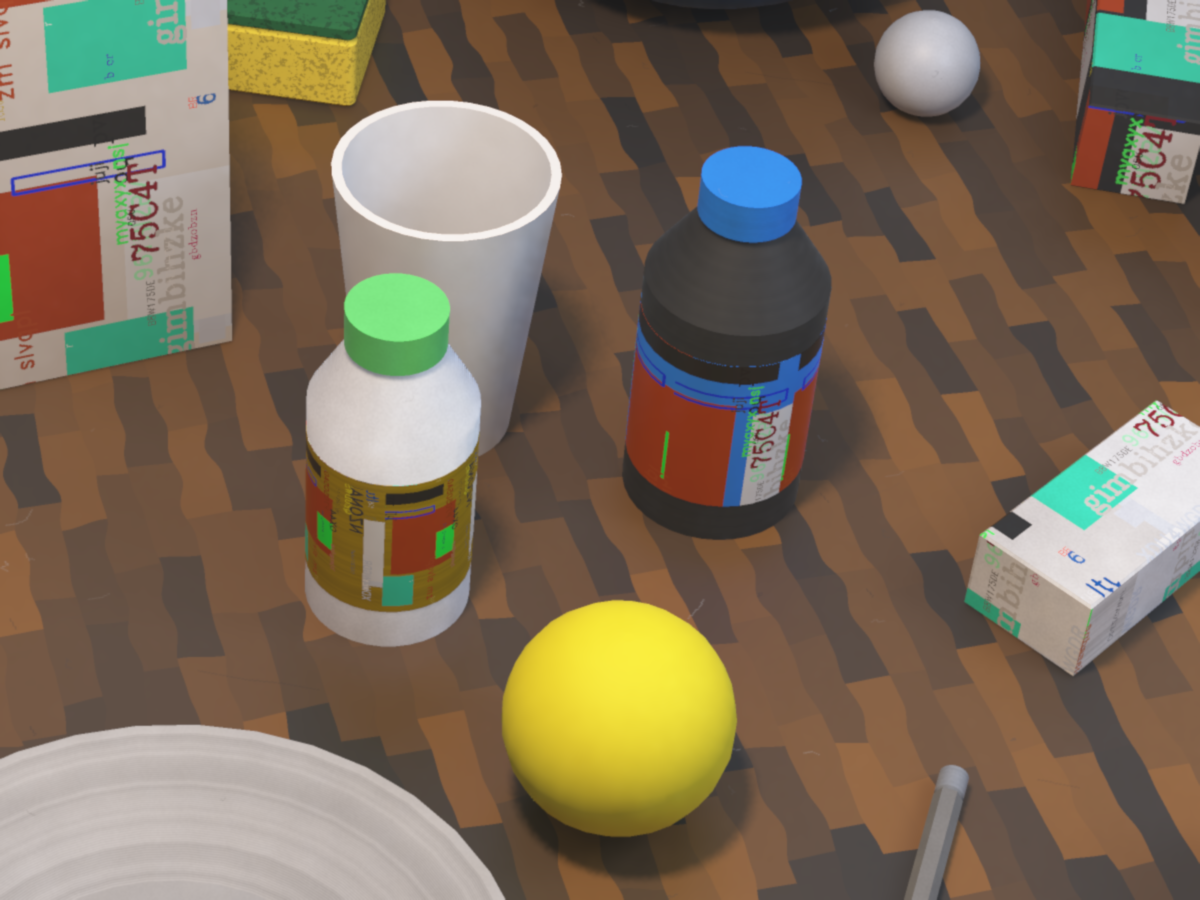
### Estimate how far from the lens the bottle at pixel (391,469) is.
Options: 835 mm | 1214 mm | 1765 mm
835 mm

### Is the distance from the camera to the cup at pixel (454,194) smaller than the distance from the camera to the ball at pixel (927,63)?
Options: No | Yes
Yes

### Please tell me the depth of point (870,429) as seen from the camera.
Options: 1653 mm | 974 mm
974 mm

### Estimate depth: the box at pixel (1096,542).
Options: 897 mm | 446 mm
897 mm

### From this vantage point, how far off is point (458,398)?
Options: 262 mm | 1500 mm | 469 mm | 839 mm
839 mm

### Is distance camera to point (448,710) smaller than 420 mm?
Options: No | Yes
No

